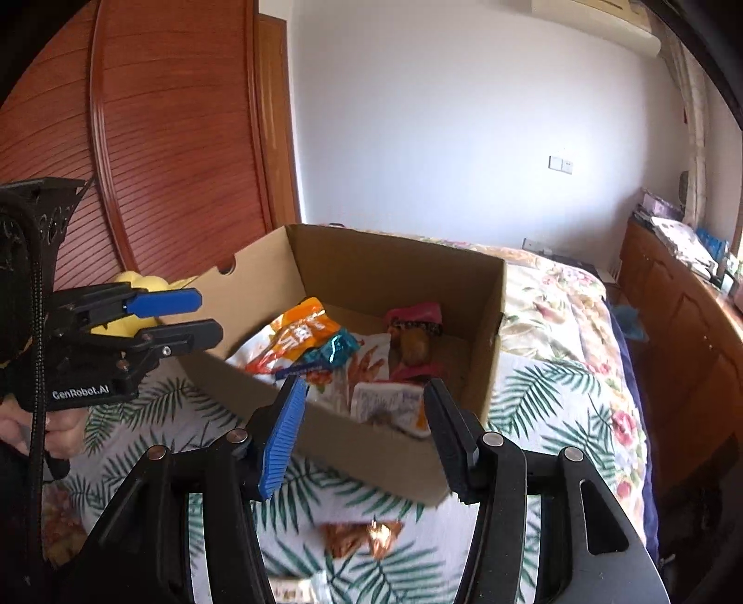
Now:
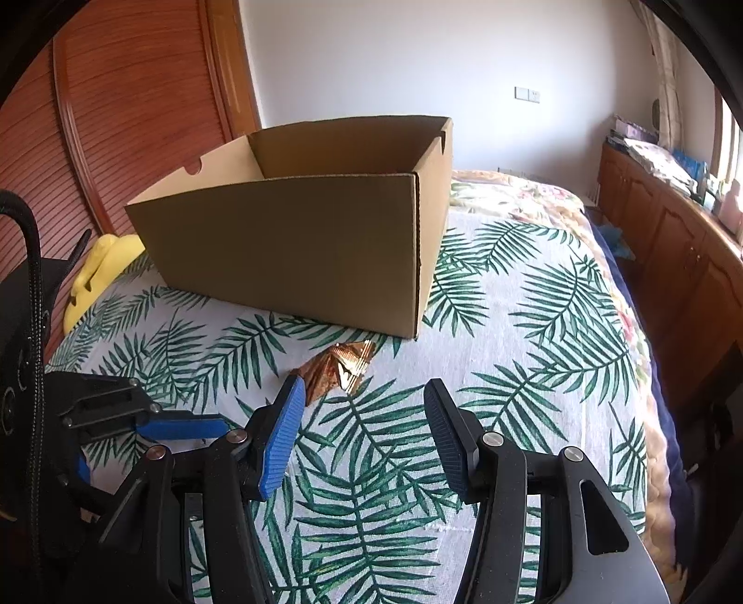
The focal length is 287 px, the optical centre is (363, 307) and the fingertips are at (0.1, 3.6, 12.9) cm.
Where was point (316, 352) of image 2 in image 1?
[350, 515]
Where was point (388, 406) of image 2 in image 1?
[406, 562]
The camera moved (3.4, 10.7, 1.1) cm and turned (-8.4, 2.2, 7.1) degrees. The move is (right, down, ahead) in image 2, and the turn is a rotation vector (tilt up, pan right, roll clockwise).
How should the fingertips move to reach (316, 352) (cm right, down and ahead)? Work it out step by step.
Same point in image 1: (350, 515)
Lens distortion: too large to triangulate
Depth by eye ≈ 20.8 cm
Right of the camera = (x - centre x) × depth / focal length = (316 - 363) × 20.8 / 287 = -3.4 cm
Down from the camera = (y - centre y) × depth / focal length = (352 - 307) × 20.8 / 287 = 3.3 cm
Offset = (right, down, depth) - fingertips = (-3.4, 3.3, 20.8) - (0.1, 3.6, 12.9) = (-3.5, -0.3, 7.9) cm
Would closing now pinch that exact spot? no
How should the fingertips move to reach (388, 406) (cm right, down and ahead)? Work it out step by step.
Same point in image 1: (406, 562)
Lens distortion: too large to triangulate
Depth by eye ≈ 17.1 cm
Right of the camera ≈ 1.6 cm
Down from the camera ≈ 6.1 cm
Offset = (right, down, depth) - fingertips = (1.6, 6.1, 17.1) - (0.1, 3.6, 12.9) = (1.5, 2.5, 4.2) cm
Would closing now pinch that exact spot? no
